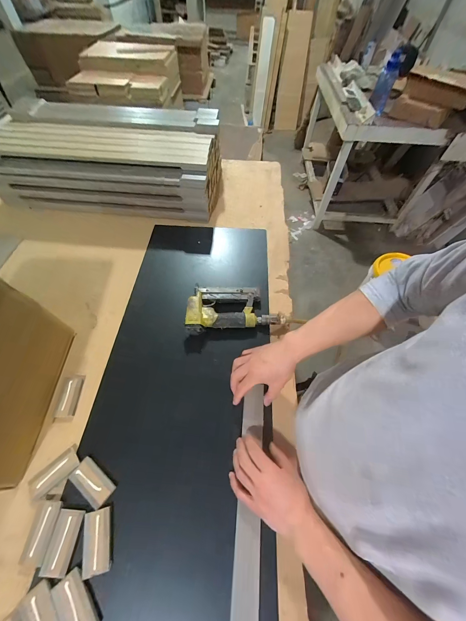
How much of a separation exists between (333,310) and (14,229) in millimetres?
1034

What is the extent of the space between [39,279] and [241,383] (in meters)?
0.623

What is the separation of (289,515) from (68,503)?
0.374 meters

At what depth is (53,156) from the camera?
2.315 feet

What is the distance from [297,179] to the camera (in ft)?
7.506

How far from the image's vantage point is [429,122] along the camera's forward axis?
4.636 ft

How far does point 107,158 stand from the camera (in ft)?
2.320

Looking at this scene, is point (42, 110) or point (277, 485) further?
point (42, 110)

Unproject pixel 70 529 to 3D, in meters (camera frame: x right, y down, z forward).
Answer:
(-0.270, 0.363, 0.390)

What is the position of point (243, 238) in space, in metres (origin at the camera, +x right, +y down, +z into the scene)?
(0.032, -0.234, 0.765)

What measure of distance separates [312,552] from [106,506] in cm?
33.7

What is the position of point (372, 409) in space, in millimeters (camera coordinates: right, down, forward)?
(158, 112, 268)

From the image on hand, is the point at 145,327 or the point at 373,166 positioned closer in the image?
the point at 145,327

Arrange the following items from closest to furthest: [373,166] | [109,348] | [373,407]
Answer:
[373,407] < [109,348] < [373,166]

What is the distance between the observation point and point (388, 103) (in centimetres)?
159.1

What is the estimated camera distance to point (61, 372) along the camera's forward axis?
1.695ft

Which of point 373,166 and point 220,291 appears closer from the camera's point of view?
point 220,291

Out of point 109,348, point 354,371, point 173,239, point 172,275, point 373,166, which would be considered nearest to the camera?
point 354,371

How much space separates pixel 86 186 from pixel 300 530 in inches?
38.22

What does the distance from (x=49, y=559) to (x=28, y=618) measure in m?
0.058

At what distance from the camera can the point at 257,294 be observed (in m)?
0.619

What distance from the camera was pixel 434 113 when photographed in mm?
1390

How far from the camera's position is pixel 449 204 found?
5.747 ft
